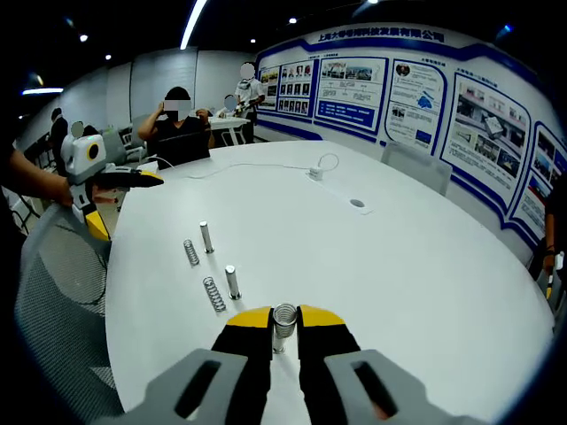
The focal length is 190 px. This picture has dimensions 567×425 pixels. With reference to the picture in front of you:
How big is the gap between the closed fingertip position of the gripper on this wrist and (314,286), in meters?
0.14

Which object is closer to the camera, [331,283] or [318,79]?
[331,283]

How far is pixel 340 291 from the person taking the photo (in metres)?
0.25

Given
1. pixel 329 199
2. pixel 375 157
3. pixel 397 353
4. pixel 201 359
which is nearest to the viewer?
pixel 201 359

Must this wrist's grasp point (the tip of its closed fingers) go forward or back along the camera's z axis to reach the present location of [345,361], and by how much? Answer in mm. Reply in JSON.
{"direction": "back", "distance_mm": 76}

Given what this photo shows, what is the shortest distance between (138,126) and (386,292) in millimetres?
3868

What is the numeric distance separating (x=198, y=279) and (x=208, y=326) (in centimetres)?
7.8

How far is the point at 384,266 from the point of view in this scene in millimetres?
293

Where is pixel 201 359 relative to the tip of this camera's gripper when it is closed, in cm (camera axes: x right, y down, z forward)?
(-3.4, -1.3, -7.8)

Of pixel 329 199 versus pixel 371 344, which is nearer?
pixel 371 344

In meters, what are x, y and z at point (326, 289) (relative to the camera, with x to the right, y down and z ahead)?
(0.057, 0.101, 0.253)

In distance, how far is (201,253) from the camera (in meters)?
0.28

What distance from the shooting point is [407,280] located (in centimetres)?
26.7

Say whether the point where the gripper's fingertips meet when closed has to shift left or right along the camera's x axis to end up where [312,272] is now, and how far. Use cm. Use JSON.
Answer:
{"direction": "right", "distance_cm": 3.5}

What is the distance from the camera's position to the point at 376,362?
4.5 centimetres

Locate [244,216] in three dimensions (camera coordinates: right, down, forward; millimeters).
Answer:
(-87, -6, 381)

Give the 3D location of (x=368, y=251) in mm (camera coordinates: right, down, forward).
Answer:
(154, 59, 326)

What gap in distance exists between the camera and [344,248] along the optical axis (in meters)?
0.33

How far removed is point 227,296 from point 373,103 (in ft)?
7.98

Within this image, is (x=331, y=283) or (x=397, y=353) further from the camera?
(x=331, y=283)

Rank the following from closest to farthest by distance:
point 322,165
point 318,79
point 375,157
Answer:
point 322,165 → point 375,157 → point 318,79

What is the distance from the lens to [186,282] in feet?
0.77

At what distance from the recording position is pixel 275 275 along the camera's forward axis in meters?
0.27

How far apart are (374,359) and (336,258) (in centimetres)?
26.4

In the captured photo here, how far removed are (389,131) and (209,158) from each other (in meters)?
2.00

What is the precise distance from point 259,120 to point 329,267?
467.7cm

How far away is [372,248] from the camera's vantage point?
0.33 meters
